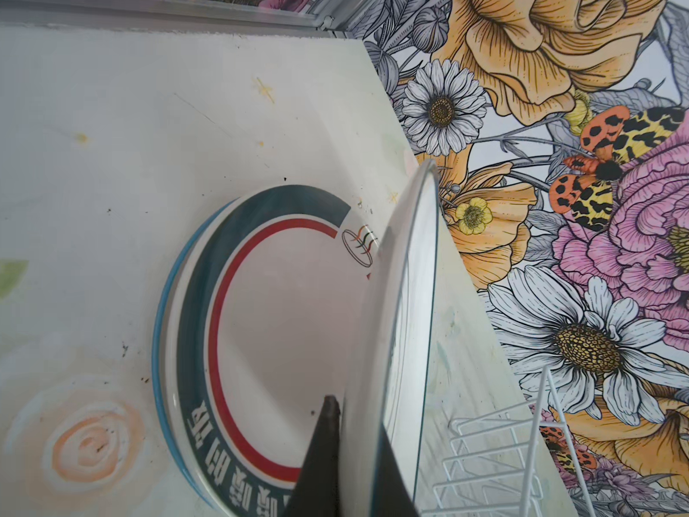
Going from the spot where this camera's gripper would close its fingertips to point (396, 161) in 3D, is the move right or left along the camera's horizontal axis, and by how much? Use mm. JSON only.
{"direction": "right", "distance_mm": 74}

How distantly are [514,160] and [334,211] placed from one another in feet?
1.099

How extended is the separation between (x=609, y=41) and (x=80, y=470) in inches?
21.99

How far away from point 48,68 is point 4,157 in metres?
0.053

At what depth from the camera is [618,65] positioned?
32.5 cm

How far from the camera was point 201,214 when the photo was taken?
19.2 centimetres

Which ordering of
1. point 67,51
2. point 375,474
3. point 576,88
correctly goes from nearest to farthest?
1. point 375,474
2. point 67,51
3. point 576,88

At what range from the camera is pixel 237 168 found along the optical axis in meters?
0.220

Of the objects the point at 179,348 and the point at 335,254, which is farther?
the point at 335,254

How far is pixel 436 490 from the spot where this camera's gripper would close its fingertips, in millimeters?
289

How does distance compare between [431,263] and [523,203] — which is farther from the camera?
[523,203]

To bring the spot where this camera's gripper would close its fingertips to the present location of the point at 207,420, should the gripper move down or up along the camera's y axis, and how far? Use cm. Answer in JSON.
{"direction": "down", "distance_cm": 2.2}

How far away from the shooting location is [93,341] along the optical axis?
142 millimetres

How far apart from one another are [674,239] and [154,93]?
594 millimetres

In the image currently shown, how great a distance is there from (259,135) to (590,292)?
52.9 centimetres

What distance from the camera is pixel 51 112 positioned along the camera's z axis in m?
0.148

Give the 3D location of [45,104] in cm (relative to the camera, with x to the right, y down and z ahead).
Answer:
(-15.1, -7.3, 14.7)

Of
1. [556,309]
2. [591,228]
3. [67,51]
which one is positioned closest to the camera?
[67,51]

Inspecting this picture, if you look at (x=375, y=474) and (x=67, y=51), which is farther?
(x=67, y=51)

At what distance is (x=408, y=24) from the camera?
40.5 cm

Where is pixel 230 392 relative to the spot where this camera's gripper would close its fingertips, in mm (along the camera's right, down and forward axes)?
(-61, 18, 61)

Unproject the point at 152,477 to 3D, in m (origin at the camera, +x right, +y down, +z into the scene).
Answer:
(-0.094, 0.100, 0.147)

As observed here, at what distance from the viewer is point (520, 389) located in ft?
1.904

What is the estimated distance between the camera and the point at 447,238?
484 millimetres

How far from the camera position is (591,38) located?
325 mm

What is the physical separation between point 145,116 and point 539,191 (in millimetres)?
481

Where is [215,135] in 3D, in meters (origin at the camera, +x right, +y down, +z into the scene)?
(-0.095, -0.084, 0.212)
